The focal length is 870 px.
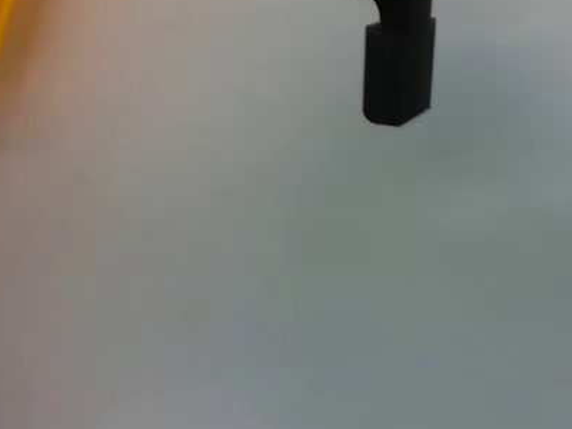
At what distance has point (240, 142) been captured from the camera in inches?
10.52

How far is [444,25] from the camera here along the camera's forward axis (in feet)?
0.898

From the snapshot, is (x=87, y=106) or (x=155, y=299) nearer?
(x=155, y=299)

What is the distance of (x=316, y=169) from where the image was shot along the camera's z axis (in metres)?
0.259

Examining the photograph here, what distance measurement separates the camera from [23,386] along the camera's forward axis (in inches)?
9.60

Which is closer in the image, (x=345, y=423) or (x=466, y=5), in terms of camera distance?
(x=345, y=423)

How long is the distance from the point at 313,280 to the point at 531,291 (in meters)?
0.059

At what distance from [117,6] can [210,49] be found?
0.038 metres

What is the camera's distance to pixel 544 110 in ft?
0.836

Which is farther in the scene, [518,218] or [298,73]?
[298,73]

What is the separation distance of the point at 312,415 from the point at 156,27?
0.140 meters

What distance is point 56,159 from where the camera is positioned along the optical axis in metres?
0.275

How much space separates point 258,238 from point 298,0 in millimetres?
85

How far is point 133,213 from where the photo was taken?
0.262 meters

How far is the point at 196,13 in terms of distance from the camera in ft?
0.956

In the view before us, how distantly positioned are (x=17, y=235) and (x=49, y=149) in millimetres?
30

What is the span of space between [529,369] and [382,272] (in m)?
0.047

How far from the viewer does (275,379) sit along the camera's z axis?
233mm

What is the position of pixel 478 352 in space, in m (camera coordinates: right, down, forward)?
(0.051, 0.036, 0.227)

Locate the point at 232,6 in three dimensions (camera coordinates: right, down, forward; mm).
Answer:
(-17, -68, 290)

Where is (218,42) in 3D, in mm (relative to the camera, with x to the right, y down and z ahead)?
(-22, -55, 285)
